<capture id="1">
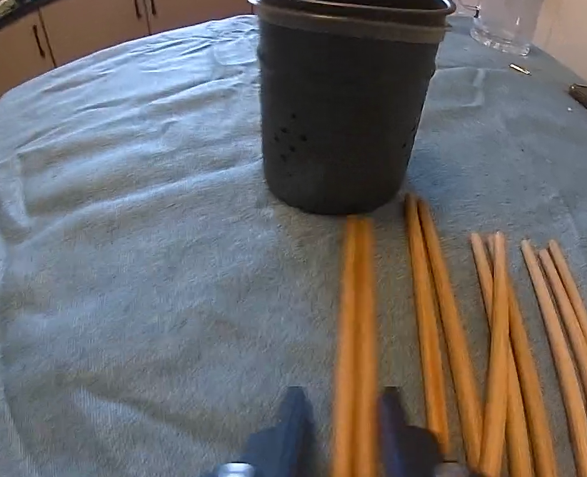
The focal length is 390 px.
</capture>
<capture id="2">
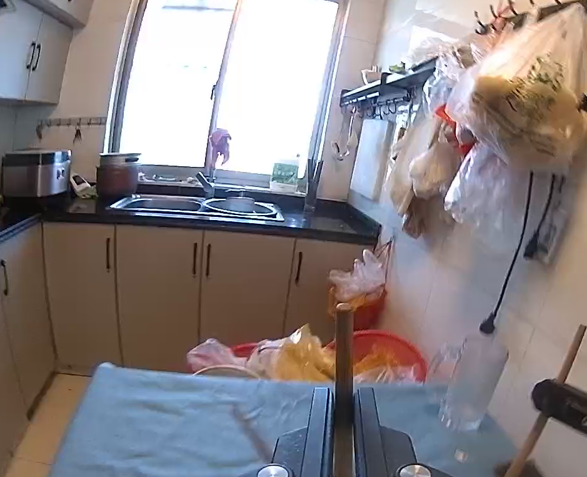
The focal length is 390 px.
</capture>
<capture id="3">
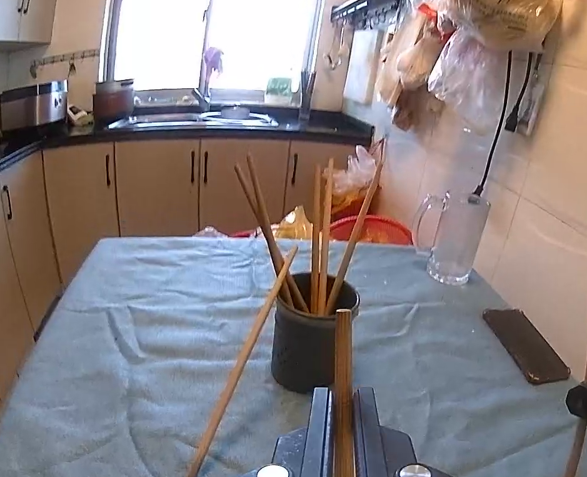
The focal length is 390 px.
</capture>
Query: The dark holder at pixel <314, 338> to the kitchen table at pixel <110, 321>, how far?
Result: 27.3cm
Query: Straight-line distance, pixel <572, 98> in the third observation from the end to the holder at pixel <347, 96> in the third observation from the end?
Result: 32.3cm
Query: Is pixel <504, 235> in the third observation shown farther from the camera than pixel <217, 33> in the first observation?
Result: Yes
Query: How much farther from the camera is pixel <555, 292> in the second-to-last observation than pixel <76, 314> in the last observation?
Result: 16.3cm
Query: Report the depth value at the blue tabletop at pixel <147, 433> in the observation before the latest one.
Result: 45.2cm
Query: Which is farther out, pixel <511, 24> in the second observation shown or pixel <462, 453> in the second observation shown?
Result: Pixel <511, 24> in the second observation shown
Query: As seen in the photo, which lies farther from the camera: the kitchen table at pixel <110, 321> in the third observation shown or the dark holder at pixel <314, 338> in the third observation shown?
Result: The kitchen table
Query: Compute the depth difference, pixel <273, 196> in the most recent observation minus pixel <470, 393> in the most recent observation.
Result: 125.2cm
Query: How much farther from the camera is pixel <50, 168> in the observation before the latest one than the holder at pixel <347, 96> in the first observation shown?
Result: 120.6cm
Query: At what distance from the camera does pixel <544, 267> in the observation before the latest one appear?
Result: 64.5cm
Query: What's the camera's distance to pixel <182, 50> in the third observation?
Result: 189.2cm
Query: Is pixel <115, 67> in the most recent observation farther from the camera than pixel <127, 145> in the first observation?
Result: Yes
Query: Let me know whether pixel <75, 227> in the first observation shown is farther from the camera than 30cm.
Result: No
